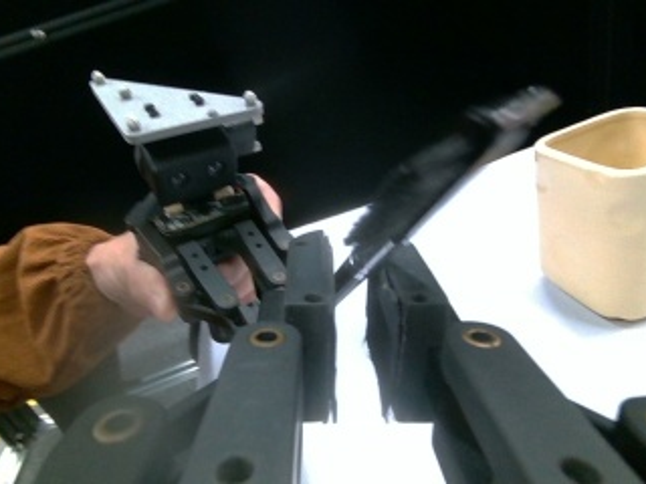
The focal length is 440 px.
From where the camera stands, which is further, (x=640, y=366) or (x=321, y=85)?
(x=321, y=85)

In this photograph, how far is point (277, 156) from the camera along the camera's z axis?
813 millimetres

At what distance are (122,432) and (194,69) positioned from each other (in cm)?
77.1

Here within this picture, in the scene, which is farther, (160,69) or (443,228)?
(160,69)

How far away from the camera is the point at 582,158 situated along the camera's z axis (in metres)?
0.307

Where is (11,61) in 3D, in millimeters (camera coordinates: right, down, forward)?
(-492, -285, 668)

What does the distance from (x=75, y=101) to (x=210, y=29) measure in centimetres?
25.5

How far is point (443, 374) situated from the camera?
73 millimetres

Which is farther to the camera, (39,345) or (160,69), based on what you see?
(160,69)

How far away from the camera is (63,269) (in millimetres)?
275

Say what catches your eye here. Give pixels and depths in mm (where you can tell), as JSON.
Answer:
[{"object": "cup", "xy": [634, 212], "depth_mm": 241}, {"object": "blurred rod", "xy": [431, 176]}]

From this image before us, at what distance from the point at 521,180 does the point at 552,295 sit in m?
0.196

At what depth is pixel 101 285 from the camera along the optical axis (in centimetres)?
27.7

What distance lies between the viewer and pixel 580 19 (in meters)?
0.843

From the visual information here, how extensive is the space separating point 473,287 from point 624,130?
0.150 m

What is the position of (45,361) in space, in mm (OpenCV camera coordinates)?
(-181, 78, 278)

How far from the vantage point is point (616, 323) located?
28.7 cm

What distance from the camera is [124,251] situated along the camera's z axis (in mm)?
265
